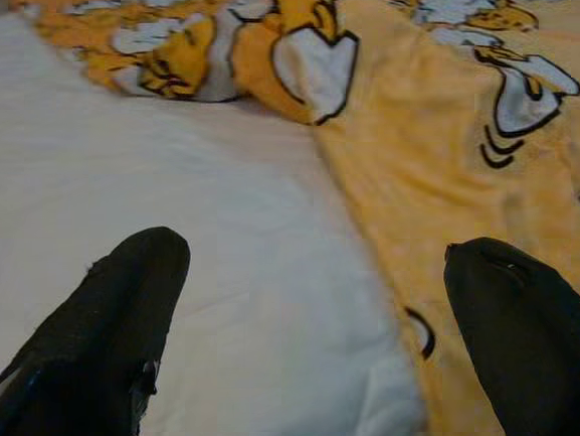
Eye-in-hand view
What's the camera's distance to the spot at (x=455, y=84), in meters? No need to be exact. around 0.40 meters
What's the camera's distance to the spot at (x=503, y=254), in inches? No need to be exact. around 3 inches
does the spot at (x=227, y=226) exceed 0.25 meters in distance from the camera yes
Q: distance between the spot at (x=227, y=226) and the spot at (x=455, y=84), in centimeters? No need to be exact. around 26 centimeters
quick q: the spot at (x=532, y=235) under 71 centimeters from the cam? yes
